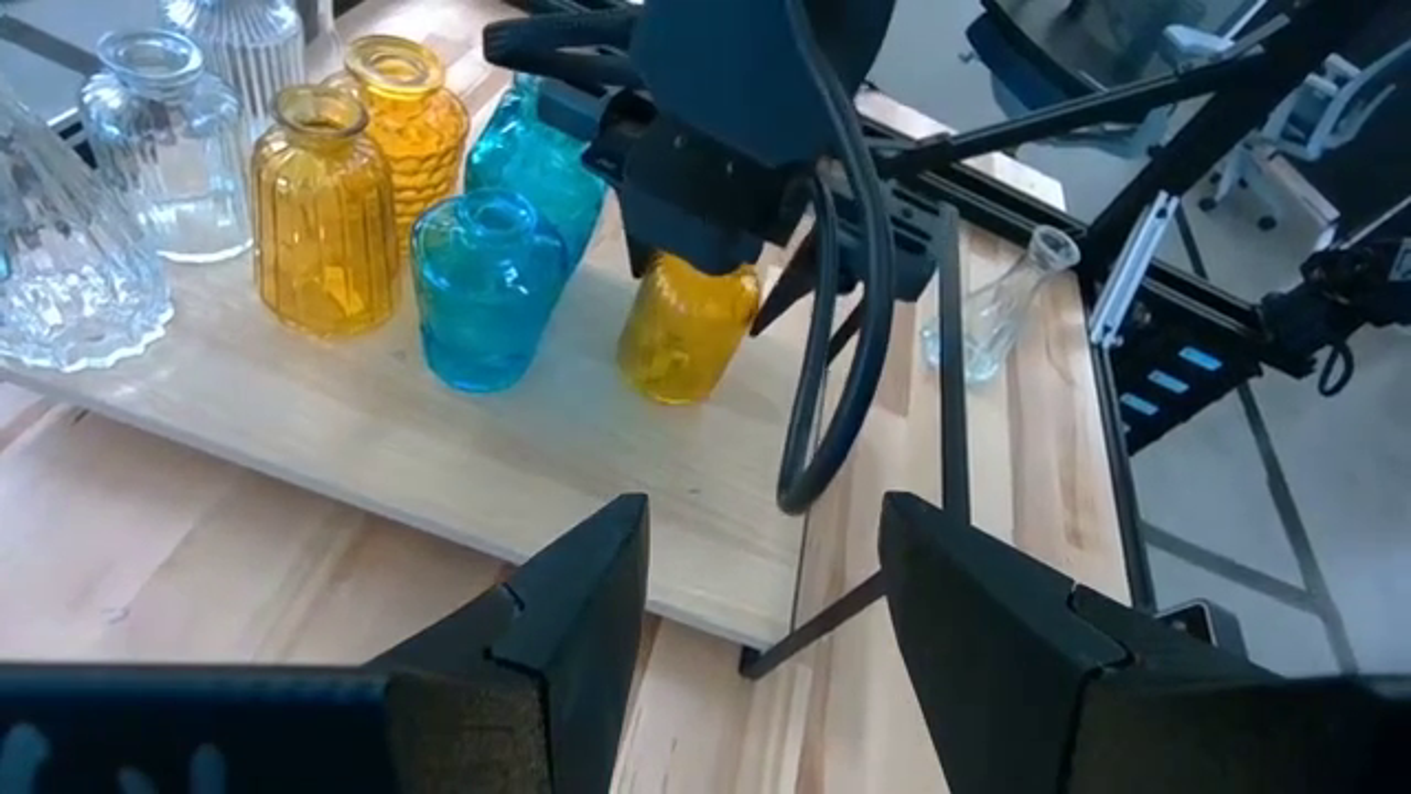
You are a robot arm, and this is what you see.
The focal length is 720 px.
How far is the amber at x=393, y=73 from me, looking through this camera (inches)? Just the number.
13
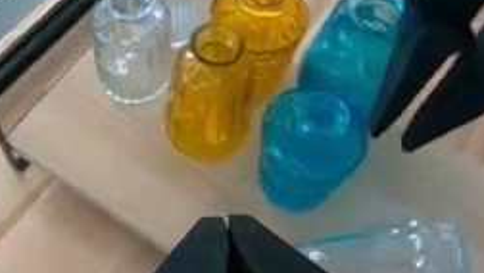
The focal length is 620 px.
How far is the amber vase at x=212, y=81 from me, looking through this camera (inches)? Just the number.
16
